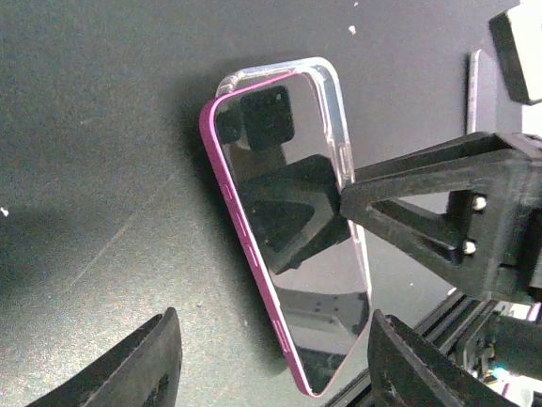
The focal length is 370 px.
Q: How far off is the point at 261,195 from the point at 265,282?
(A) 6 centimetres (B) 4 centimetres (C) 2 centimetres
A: B
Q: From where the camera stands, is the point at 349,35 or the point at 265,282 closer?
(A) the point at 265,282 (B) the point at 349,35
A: A
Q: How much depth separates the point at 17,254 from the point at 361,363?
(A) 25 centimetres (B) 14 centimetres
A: B
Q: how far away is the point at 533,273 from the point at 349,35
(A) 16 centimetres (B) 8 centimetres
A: A
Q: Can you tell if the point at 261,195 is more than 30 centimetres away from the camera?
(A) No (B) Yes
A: A
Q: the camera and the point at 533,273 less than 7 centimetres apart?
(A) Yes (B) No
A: B
